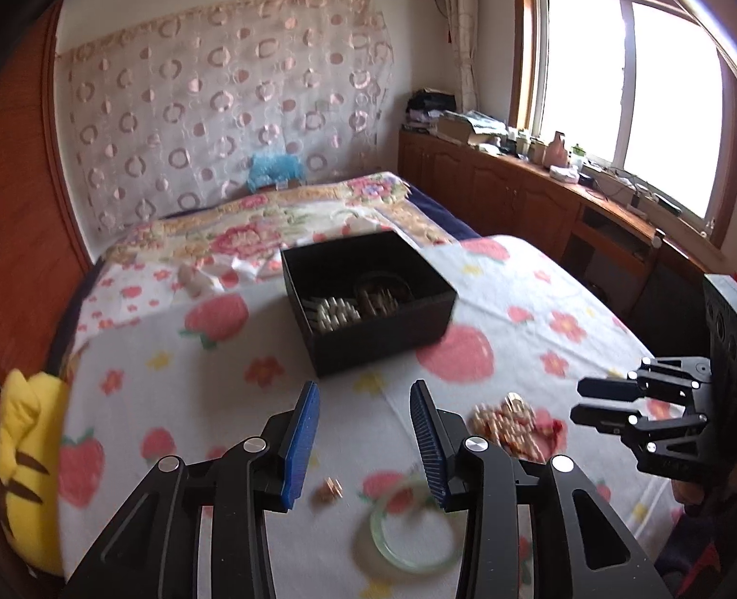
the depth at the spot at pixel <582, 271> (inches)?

54

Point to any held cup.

Held cup not visible

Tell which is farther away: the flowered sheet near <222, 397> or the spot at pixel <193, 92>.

spot at pixel <193, 92>

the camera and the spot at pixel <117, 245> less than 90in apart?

Yes

